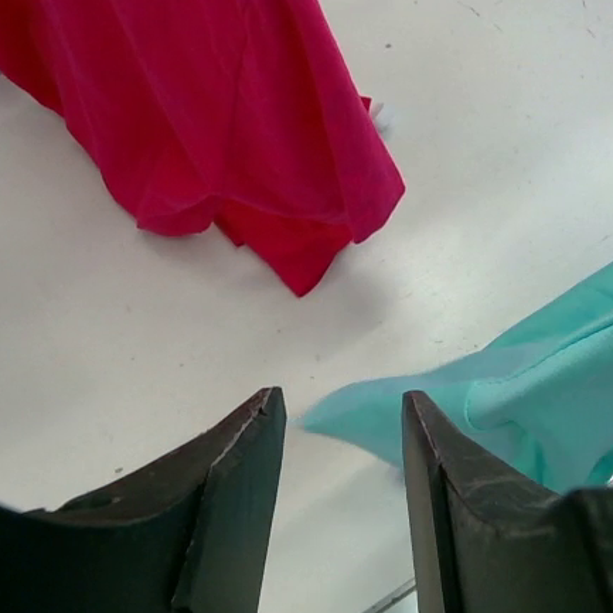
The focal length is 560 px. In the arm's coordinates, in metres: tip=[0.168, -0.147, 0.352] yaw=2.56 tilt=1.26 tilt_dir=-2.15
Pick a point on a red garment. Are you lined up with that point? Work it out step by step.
Red garment: pixel (217, 111)
Where the gripper would land, going straight down: (361, 506)
Offset right in the picture ≈ -0.092 m
Offset up in the picture ≈ 0.229 m
Picture right, in the arm's axes = (cos(yaw), sin(yaw)) = (cos(2.56), sin(2.56)) = (-0.836, 0.549)
Picture up, in the arm's axes = (-sin(yaw), cos(yaw)) = (-0.549, -0.836)
Move = offset right × picture right + offset up × picture up = -0.092 × (-0.836, 0.549) + 0.229 × (-0.549, -0.836) = (-0.049, -0.242) m
Goal = tip + move = (0.168, -0.147) + (-0.049, -0.242) = (0.119, -0.389) m
Distance to move = √((-0.049)² + (-0.242)²) = 0.247 m
Lined up (within 0.02 m)? 0.247 ≥ 0.02, so no
